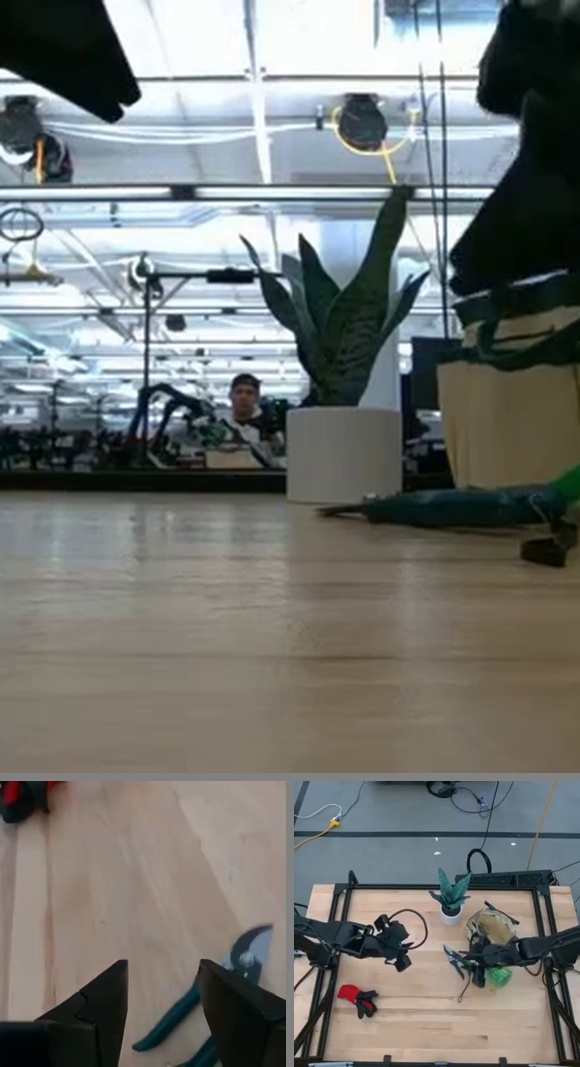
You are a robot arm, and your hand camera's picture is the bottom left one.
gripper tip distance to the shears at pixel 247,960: 14 cm
